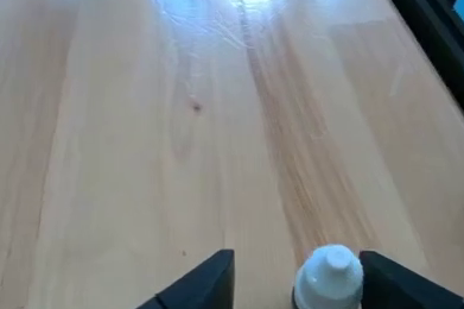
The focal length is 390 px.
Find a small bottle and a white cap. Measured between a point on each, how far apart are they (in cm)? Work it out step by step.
Small bottle: pixel (328, 297), depth ≈ 9.2 cm
White cap: pixel (348, 277), depth ≈ 8.9 cm
Offset in the image plane ≈ 0.7 cm
Depth offset = 9.2 - 8.9 = 0.3 cm
Straight-line distance = √(offset in the image plane² + depth offset²) = √(0.7² + 0.3²) = 0.8 cm
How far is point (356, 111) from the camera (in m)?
0.182
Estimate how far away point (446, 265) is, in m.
0.139
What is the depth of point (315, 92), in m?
0.189
